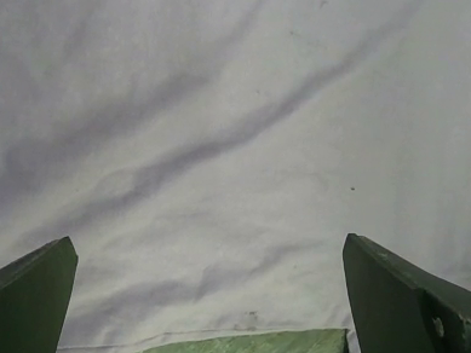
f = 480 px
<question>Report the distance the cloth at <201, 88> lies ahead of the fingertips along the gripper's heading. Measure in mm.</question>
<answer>150</answer>
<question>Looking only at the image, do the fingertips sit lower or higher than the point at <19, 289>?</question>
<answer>higher</answer>
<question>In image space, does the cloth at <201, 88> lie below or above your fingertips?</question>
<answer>above</answer>
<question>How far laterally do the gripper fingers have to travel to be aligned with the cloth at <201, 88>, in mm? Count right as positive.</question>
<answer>-5</answer>
